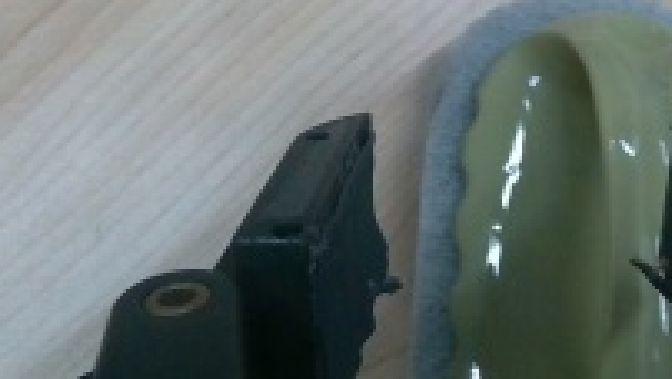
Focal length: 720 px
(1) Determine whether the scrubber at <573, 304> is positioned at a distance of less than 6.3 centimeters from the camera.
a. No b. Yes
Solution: a
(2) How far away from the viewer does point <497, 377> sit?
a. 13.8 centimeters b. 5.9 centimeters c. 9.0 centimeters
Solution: a
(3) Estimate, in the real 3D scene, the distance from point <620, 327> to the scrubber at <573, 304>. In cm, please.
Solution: 1.1 centimeters.
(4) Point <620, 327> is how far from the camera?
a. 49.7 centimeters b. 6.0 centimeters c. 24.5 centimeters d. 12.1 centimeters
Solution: d
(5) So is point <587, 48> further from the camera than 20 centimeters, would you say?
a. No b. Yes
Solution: a
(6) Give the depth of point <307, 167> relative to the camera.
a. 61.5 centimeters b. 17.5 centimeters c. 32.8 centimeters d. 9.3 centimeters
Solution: d
